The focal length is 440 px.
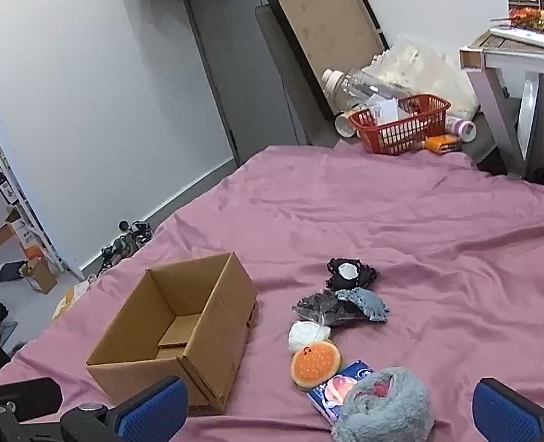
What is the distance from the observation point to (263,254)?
2.318 feet

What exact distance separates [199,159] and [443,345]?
5.542 ft

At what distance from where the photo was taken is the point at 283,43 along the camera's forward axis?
1044 millimetres

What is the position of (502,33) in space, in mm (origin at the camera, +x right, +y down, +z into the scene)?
(393, -348, 664)

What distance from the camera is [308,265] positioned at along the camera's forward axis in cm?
61.9

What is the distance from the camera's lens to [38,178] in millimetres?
1529

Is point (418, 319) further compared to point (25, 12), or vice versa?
point (25, 12)

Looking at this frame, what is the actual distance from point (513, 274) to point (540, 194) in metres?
0.197

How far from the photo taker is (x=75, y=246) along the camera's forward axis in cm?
167.6

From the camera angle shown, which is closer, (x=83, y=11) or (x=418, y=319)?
(x=418, y=319)

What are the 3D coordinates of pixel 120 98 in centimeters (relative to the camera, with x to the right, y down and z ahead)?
(-61.4, -49.9, 167.0)

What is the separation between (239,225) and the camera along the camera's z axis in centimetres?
80.4

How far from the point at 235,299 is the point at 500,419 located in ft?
1.519

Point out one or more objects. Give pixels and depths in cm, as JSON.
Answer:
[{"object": "purple bedsheet", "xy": [495, 262], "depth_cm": 52.6}, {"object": "orange burger plush", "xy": [315, 364], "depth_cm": 44.9}, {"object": "white wad", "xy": [306, 335], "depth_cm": 49.2}, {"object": "blue packet", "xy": [337, 391], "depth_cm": 42.3}, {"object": "red basket", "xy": [403, 122], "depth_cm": 84.9}, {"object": "grey-blue fluffy plush", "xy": [385, 417], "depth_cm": 34.0}]

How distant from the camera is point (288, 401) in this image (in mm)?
454

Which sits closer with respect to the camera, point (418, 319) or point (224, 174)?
point (418, 319)

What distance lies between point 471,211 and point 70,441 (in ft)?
2.154

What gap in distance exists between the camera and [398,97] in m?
0.995
